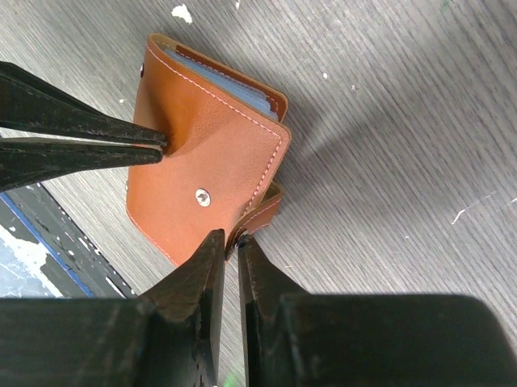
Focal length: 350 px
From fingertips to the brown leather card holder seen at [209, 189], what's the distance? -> Approx. 1.0 inches
